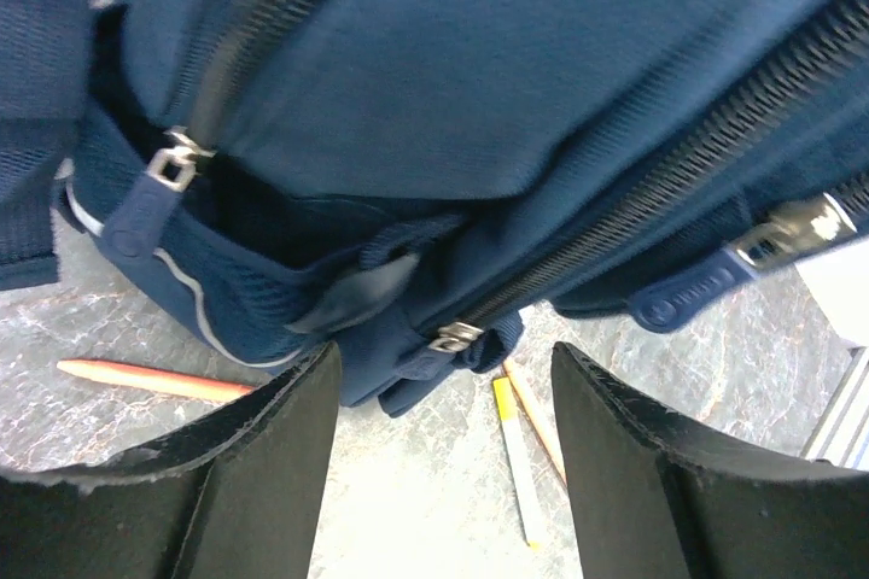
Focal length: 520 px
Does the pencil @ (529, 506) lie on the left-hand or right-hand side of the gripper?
right
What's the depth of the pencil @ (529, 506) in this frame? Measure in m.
0.376 m
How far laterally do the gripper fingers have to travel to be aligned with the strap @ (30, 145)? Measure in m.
left: 0.088 m
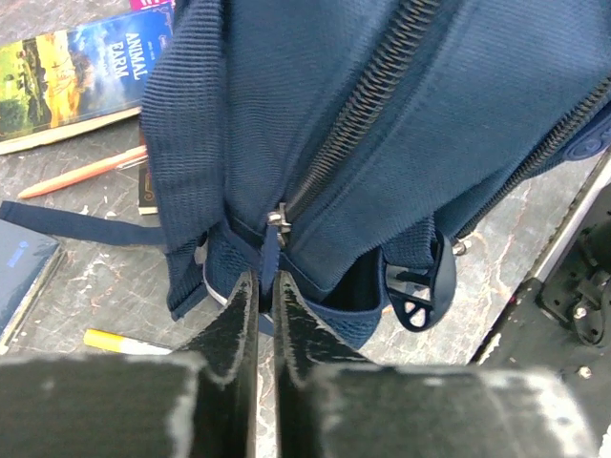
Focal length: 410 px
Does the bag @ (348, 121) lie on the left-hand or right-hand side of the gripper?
right
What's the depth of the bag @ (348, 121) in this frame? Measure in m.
0.106 m
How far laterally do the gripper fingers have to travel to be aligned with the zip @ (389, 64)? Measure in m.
right: 0.028 m
